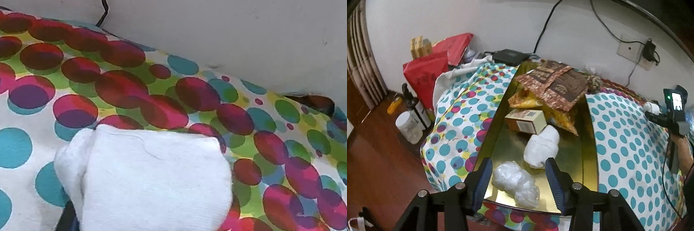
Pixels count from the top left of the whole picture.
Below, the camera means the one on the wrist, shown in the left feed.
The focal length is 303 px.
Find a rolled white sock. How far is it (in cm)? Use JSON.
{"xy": [150, 193], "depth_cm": 9.4}
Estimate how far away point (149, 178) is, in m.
0.096
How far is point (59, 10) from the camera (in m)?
0.224
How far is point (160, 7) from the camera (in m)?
0.207
